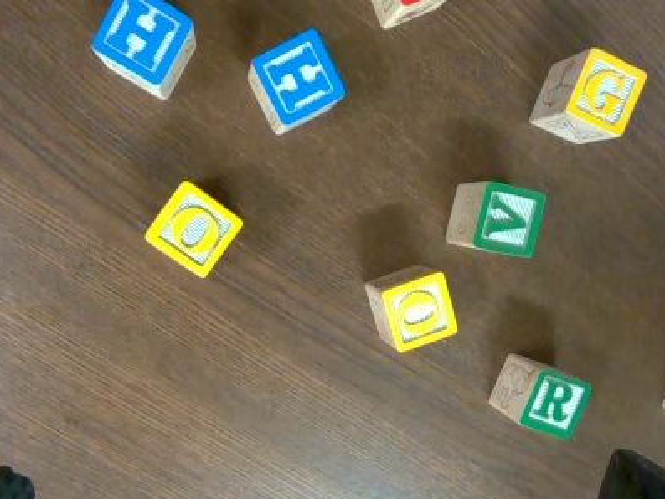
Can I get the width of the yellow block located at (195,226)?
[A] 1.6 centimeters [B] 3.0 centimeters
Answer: [B]
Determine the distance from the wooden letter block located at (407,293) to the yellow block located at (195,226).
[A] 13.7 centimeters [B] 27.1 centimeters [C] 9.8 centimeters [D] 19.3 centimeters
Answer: [C]
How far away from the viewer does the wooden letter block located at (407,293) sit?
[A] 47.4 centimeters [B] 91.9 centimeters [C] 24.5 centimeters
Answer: [C]
